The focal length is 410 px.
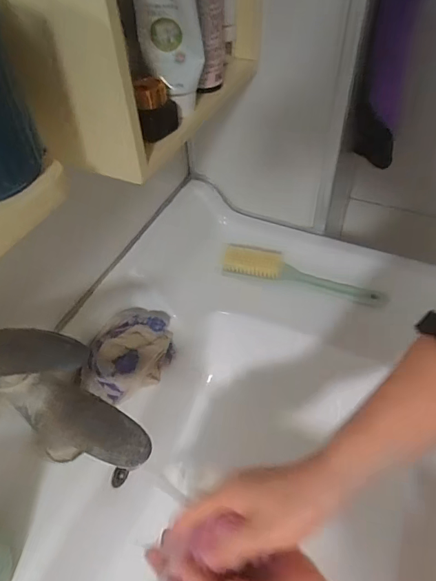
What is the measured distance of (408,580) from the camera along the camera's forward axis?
0.413 metres

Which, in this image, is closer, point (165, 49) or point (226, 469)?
point (165, 49)

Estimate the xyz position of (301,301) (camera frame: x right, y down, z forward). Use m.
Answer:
(0.115, 0.014, 0.579)

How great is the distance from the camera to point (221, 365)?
587 millimetres

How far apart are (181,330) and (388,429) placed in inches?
12.13

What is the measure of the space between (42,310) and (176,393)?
227 millimetres

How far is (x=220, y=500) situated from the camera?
0.342 meters

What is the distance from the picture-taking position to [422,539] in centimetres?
42.1

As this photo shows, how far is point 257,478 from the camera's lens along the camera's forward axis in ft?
1.107

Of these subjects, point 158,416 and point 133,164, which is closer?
point 133,164

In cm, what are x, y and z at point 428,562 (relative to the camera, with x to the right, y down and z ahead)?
(19.6, 25.4, 41.3)

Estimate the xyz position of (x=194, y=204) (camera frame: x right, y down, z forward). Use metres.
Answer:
(-0.036, -0.131, 0.618)

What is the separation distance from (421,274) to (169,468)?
0.418 meters

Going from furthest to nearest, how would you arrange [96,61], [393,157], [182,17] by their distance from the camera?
[393,157] → [182,17] → [96,61]

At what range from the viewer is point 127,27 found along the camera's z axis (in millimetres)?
321

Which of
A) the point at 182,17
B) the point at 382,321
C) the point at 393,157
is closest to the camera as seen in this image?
the point at 182,17

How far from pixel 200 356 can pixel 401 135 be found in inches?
16.83

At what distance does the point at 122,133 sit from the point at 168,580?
36.5 cm

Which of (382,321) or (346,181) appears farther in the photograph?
(346,181)

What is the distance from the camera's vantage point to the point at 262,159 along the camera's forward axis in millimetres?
569

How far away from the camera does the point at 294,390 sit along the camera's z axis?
58.0 cm

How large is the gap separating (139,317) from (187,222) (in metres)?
0.167

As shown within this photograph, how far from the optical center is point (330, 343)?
0.544 metres
